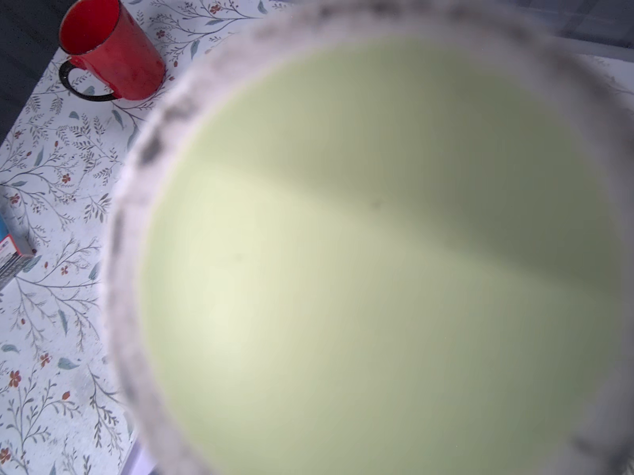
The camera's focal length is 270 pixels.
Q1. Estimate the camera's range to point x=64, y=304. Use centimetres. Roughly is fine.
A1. 33 cm.

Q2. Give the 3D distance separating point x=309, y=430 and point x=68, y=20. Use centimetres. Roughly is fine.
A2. 49 cm.

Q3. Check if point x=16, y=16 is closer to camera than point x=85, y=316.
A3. No.

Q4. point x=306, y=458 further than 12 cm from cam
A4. No.

